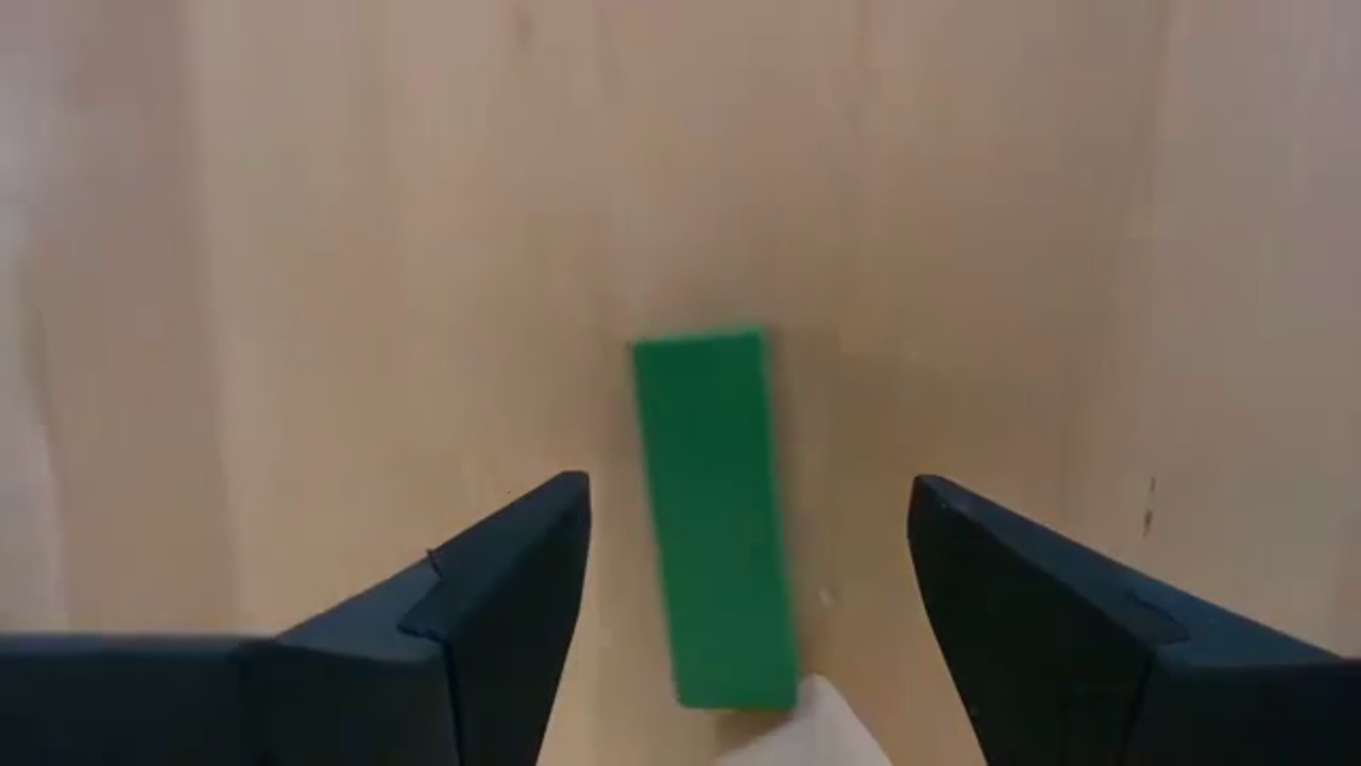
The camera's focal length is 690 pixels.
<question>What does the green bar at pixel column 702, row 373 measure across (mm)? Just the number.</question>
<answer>24</answer>
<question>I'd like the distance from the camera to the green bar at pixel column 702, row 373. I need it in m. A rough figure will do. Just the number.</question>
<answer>0.13</answer>
